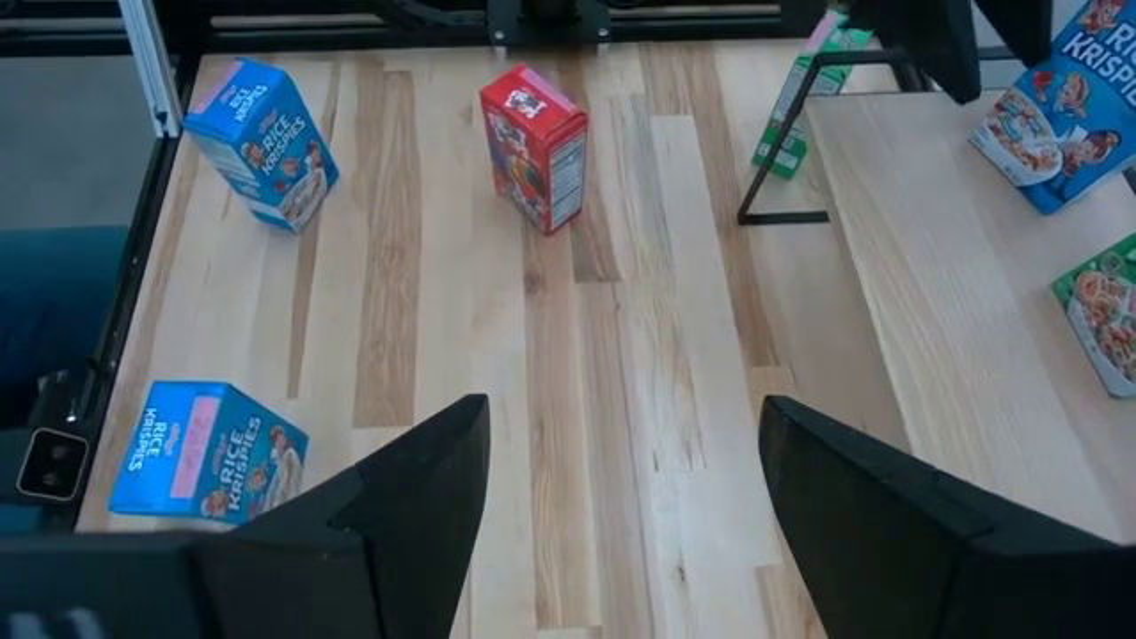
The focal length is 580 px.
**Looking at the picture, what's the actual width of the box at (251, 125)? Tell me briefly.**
The box at (251, 125) has a width of 8.1 cm.

